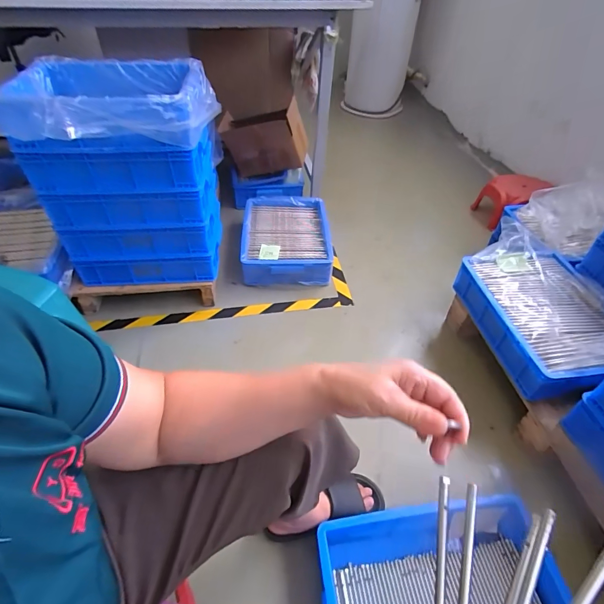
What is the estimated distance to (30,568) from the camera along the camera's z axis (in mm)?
218

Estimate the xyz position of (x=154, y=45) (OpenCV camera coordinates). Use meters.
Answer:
(-0.684, -1.193, 1.718)

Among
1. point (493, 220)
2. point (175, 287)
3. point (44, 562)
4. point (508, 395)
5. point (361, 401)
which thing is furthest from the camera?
point (493, 220)

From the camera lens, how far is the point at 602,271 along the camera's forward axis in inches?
39.95

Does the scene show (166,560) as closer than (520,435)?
Yes

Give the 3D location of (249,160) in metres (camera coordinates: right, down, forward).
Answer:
(-0.239, -0.636, 1.664)

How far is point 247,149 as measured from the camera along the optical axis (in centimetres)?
160.4

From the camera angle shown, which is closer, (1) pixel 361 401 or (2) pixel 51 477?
(2) pixel 51 477

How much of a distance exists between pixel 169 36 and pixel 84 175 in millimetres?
1185

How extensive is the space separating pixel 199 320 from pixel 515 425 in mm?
941

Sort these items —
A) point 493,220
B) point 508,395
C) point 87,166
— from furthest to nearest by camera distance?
point 493,220
point 508,395
point 87,166

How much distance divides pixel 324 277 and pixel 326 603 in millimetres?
900

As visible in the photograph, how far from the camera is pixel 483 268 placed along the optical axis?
108.0 centimetres

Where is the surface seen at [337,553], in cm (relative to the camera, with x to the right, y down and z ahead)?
(7.0, 49.8, 74.5)

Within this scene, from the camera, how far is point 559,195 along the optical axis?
1.243 metres

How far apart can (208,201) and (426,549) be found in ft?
3.294

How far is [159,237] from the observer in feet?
3.439

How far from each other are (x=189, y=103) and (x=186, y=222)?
0.307 m

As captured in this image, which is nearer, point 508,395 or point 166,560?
point 166,560

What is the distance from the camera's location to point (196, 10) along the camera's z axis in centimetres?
107.2

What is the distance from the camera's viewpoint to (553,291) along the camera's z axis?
1022 mm

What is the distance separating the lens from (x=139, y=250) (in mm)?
1068

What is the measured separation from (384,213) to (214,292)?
4.286ft
